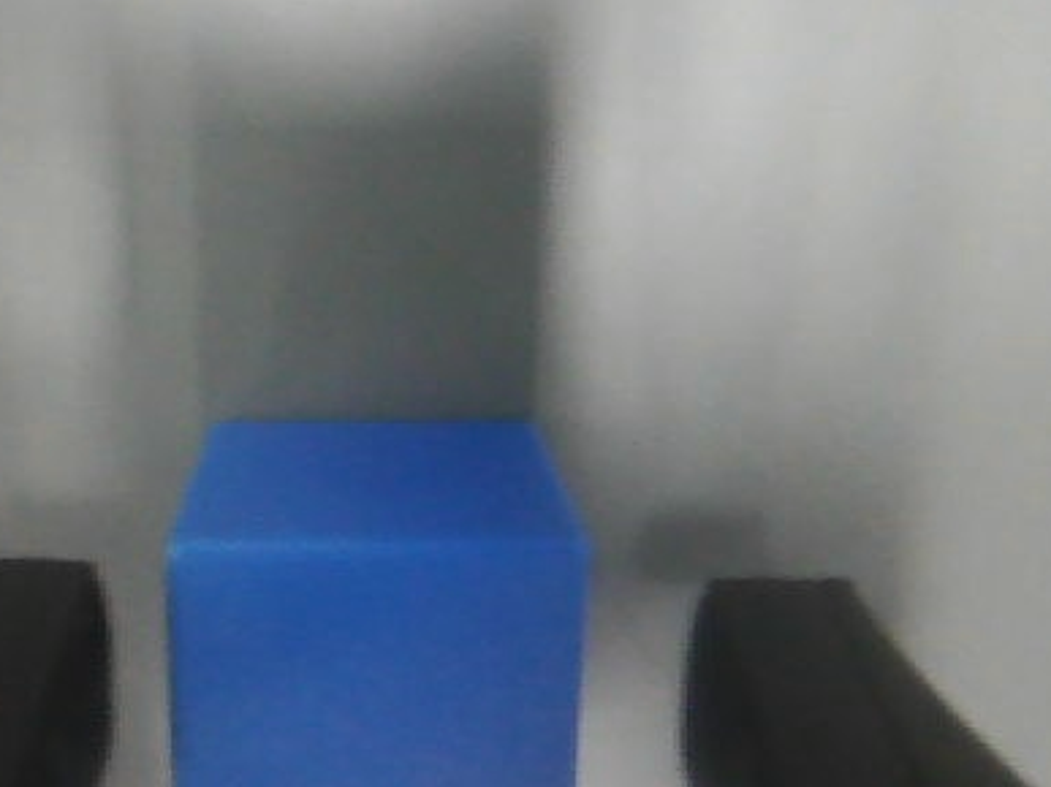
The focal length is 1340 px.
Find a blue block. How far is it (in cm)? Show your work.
Position in the image: (378, 579)
Endpoints: (173, 669), (580, 665)
Size in pixels = √((580 − 173)² + (669 − 665)²) = 407 px
Physical size ≈ 3.3 cm
Distance from the camera = focal length × physical size / size in pixels = 1340 × 3.3 / 407 = 10.9 cm
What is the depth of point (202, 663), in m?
0.108
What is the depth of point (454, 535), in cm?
11.0
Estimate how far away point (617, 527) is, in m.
0.148
